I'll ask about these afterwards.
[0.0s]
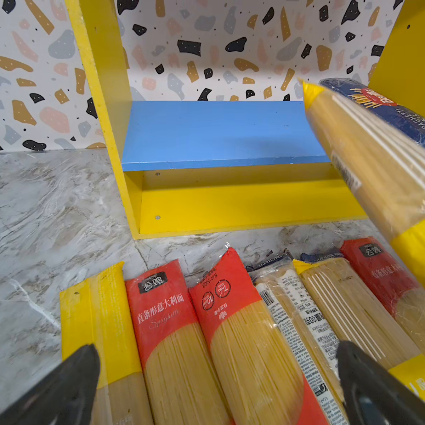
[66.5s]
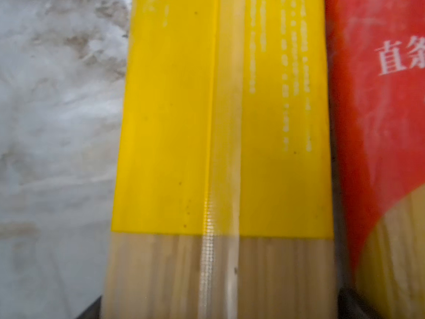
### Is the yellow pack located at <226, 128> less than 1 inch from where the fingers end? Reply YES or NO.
NO

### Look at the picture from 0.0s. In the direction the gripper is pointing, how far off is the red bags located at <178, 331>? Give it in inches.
5.6 inches

